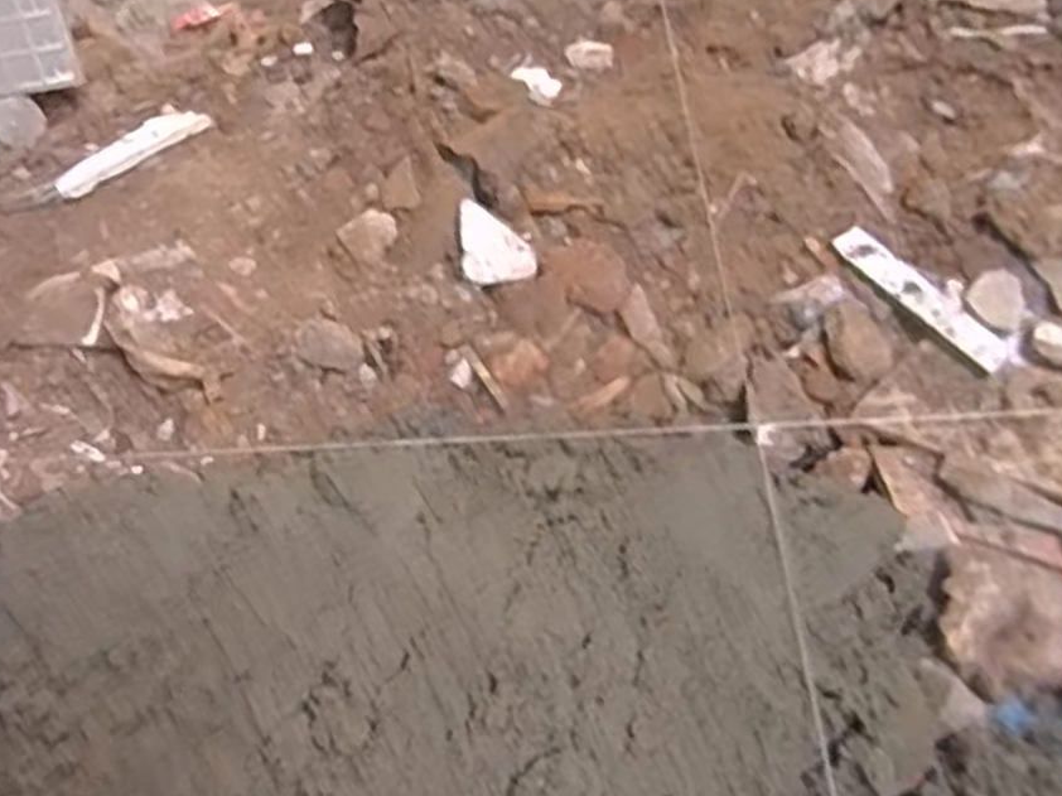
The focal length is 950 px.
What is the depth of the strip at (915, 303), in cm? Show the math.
Endpoints: (839, 234), (1006, 364)
Physical span ≈ 13.7 cm
Apparent span = √((1006 − 839)² + (364 − 234)²) = 212 px
Distance from the camera = focal length × physical span ÷ apparent span = 950 × 13.7 ÷ 212 = 61.4 cm
